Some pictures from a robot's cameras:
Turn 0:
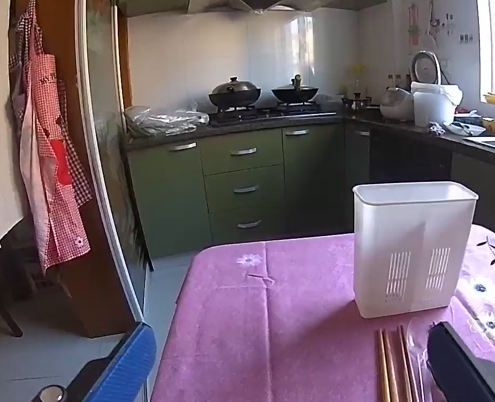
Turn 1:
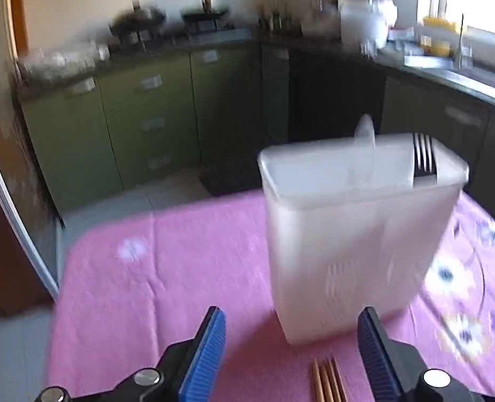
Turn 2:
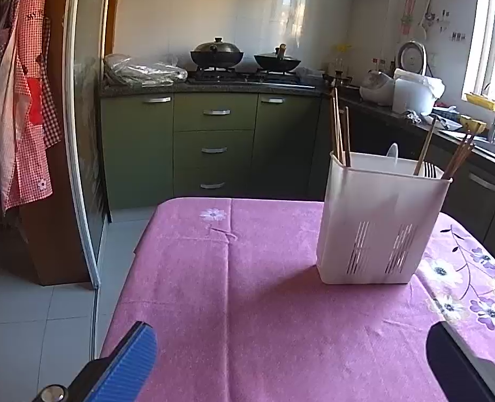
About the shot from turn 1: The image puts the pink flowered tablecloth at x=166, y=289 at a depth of 0.34 m.
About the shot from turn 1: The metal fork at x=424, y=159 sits 0.24 m from the camera.
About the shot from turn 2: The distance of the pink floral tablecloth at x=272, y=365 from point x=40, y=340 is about 1.24 m.
